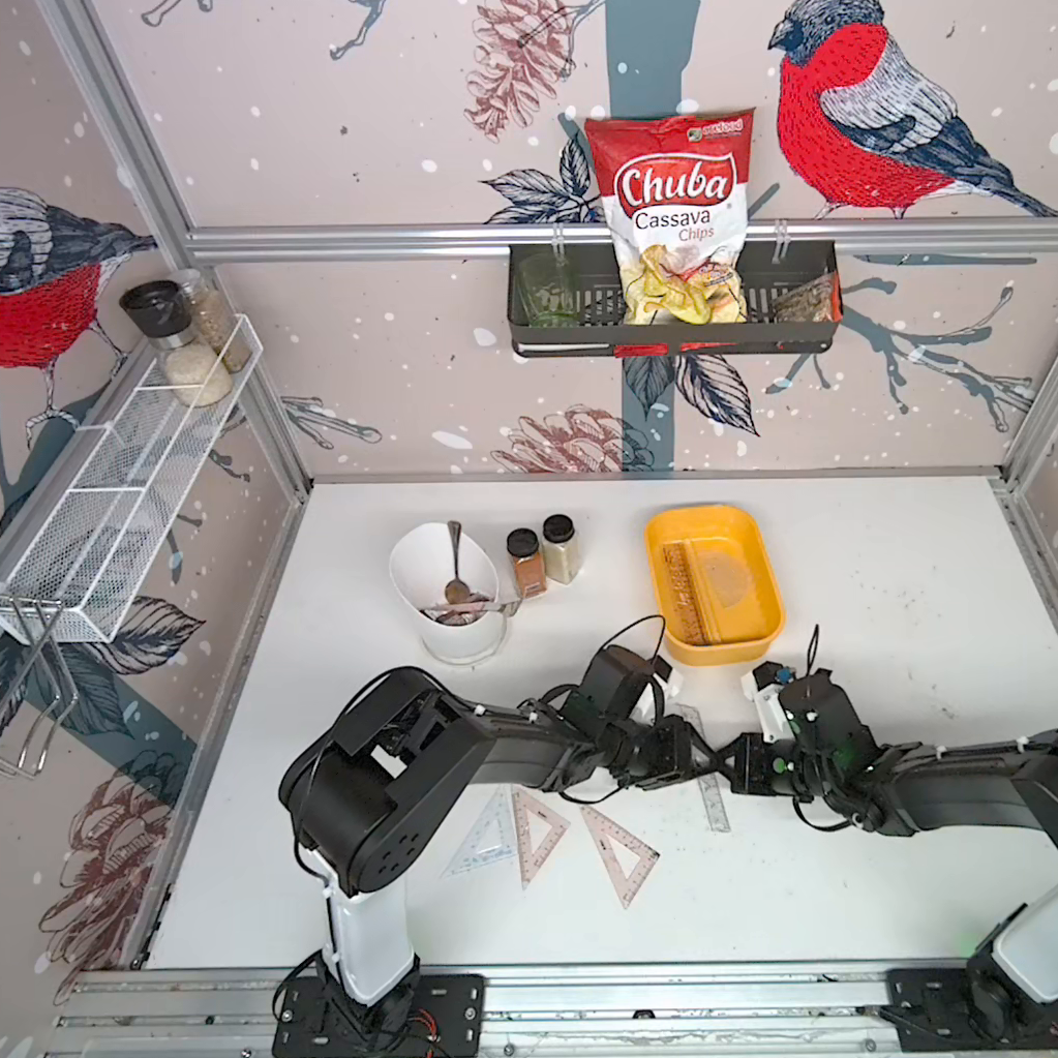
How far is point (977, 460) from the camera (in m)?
1.26
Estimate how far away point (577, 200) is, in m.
0.95
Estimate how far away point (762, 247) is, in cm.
92.3
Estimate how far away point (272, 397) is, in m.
1.15
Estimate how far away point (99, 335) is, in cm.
83.6
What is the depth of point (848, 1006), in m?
0.76
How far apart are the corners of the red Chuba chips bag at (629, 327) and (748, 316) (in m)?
0.14
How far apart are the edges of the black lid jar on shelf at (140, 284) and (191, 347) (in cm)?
8.4
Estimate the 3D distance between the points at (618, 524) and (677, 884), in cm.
52.3
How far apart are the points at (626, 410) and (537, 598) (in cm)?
34.3
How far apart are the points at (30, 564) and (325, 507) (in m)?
0.56
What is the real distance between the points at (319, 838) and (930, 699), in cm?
76.9
